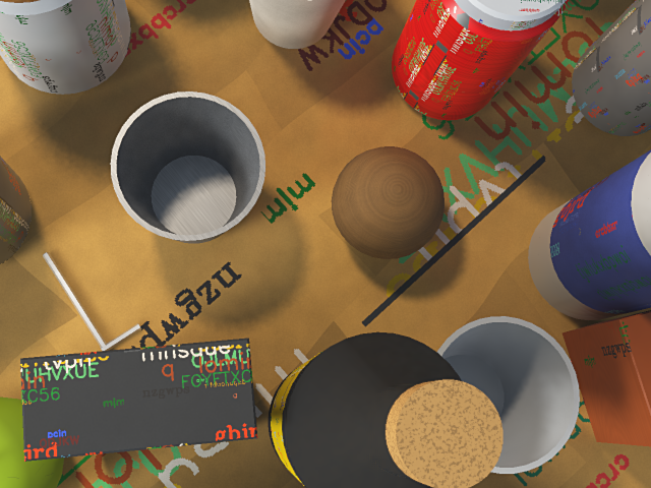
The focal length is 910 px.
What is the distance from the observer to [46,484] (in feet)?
1.572

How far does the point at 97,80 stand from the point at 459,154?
0.233 metres

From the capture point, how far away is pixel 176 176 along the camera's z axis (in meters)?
0.559

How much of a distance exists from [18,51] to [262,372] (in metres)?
0.232

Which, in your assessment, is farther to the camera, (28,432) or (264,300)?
(264,300)

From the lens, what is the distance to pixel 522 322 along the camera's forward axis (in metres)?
0.480

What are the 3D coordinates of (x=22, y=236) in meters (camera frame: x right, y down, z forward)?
(-0.181, -0.005, 0.536)

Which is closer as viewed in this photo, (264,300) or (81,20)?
(81,20)

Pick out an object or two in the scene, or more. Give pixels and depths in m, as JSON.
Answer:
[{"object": "hex key", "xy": [83, 311], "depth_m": 0.539}, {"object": "ball", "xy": [388, 202], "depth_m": 0.506}, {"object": "bottle", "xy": [380, 424], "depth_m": 0.279}, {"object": "box", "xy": [137, 399], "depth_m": 0.348}]

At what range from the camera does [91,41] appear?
0.504 m

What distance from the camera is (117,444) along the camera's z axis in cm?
34.4

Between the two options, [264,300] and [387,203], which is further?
[264,300]

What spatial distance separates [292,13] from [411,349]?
241 millimetres

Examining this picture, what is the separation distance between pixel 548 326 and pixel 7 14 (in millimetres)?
362

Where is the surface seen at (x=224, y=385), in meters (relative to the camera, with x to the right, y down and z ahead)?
(-0.039, 0.055, 0.352)

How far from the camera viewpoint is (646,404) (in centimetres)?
48.1

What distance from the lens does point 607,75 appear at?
54.4cm

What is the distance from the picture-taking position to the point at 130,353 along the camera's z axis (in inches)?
13.81
